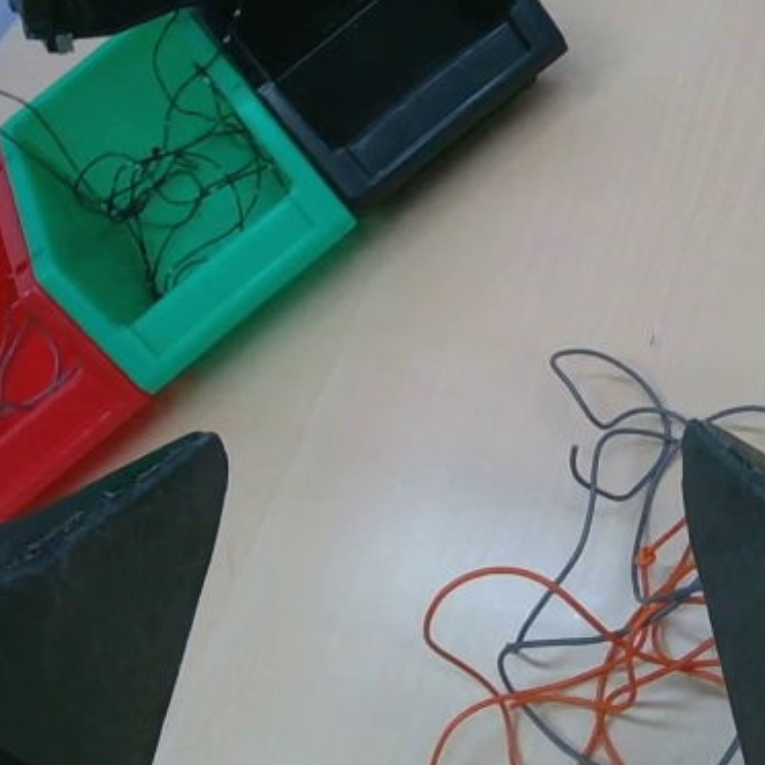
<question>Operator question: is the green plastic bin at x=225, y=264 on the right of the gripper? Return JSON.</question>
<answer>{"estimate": false}</answer>
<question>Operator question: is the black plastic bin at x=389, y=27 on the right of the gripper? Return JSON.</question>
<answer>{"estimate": false}</answer>
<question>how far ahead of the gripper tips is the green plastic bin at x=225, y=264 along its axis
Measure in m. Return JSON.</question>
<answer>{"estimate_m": 0.167}</answer>
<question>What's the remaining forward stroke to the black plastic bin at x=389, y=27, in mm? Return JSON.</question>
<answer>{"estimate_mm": 345}</answer>
